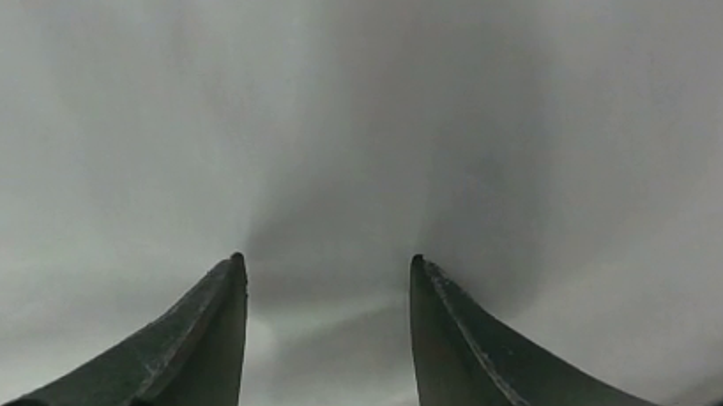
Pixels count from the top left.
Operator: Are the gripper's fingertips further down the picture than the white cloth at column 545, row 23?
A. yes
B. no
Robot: A
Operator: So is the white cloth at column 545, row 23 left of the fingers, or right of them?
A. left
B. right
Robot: B
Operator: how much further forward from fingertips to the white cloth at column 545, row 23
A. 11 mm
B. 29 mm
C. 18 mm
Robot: B
